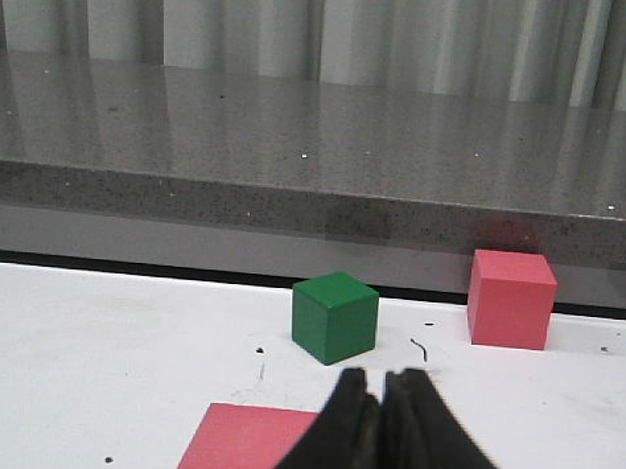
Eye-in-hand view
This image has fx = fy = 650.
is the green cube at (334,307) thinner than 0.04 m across nope
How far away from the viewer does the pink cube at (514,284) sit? 0.504 m
